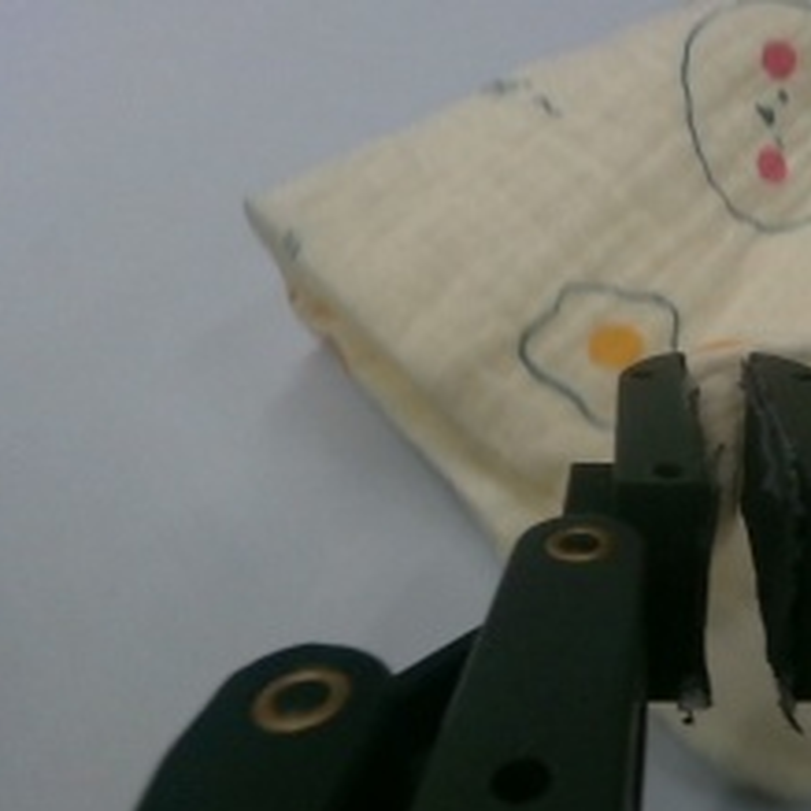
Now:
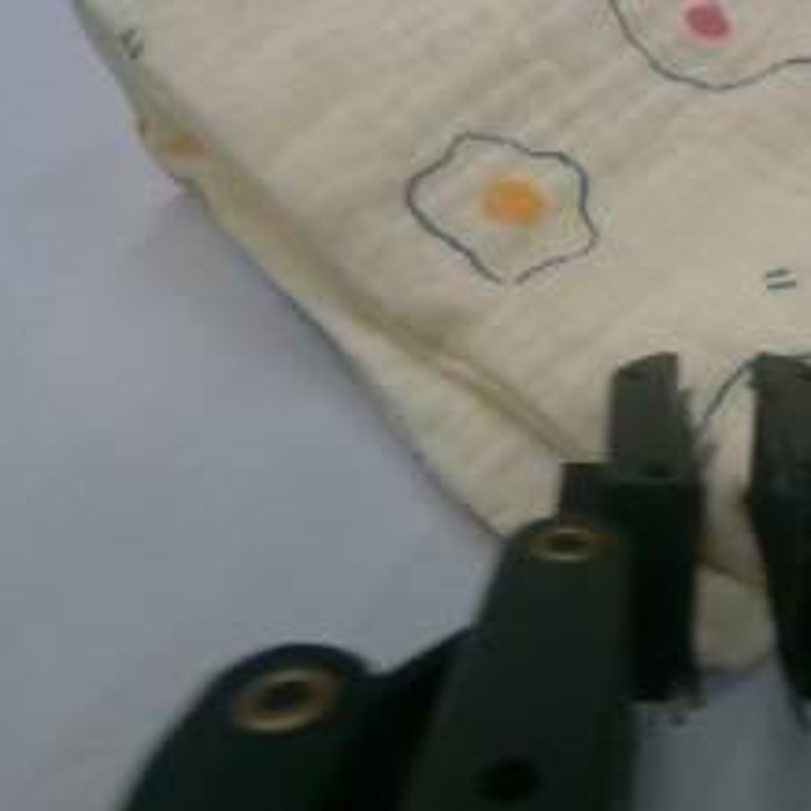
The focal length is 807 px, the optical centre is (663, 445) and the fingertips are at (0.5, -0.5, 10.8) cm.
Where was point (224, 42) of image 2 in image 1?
[363, 234]
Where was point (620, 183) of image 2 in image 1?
[704, 320]
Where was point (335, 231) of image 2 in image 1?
[456, 394]
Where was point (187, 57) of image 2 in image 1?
[334, 251]
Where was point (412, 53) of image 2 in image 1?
[521, 220]
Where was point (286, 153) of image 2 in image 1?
[415, 328]
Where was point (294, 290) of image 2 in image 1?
[418, 439]
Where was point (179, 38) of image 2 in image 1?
[328, 235]
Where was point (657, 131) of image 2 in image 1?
[732, 270]
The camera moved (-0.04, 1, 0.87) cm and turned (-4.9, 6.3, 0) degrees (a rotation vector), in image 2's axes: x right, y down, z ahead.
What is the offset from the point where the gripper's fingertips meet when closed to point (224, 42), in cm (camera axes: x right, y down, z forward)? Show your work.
In image 1: (363, 234)
Lens distortion: small
Corrected for the turn = (363, 234) rotated by (4.9, -6.3, 0) degrees = (247, 146)
Shift in y = 146 - 42 = 104 px
Pixels from centre = 146 - 445 = -299 px
Depth = (focal length · move down - pixels from centre · move ahead) / shift = (807 · 1 - (-299) · 0.87) / 104 = (807 - (-260.13)) / 104 = 1067.13 / 104 = 10.3 cm
Right of the camera = (x - centre x) · depth / focal length = (224 - 663) · 10.3 / 807 = -5.6 cm
Down from the camera = (y - centre y) · depth / focal length = (42 - 445) · 10.3 / 807 = -5.1 cm
Offset = (right, down, depth) - fingertips = (-5.6, -5.1, 10.3) - (0.5, -0.5, 10.8) = (-6.1, -4.6, -0.5) cm
Between the fingers? no
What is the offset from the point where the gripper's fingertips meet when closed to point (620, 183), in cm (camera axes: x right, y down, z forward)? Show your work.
In image 1: (704, 320)
Lens distortion: small
Corrected for the turn = (704, 320) rotated by (4.9, -6.3, 0) degrees = (615, 248)
Shift in y = 248 - 183 = 65 px
Pixels from centre = 248 - 445 = -197 px
Depth = (focal length · move down - pixels from centre · move ahead) / shift = (807 · 1 - (-197) · 0.87) / 65 = (807 - (-171.39)) / 65 = 978.39 / 65 = 15.1 cm
Right of the camera = (x - centre x) · depth / focal length = (620 - 663) · 15.1 / 807 = -0.8 cm
Down from the camera = (y - centre y) · depth / focal length = (183 - 445) · 15.1 / 807 = -4.9 cm
Offset = (right, down, depth) - fingertips = (-0.8, -4.9, 15.1) - (0.5, -0.5, 10.8) = (-1.3, -4.4, 4.3) cm
Between the fingers? no
